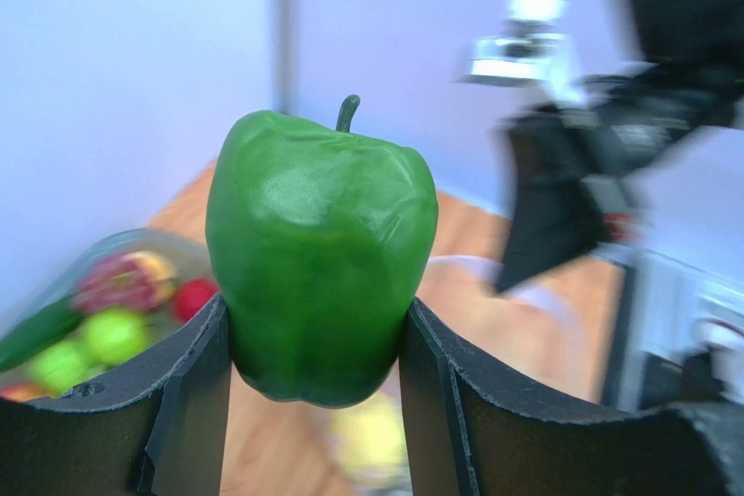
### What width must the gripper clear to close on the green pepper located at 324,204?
Approximately 2.3 inches.

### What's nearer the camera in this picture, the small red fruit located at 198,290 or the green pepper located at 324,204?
The green pepper.

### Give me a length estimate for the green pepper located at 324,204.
Approximately 3.3 inches.

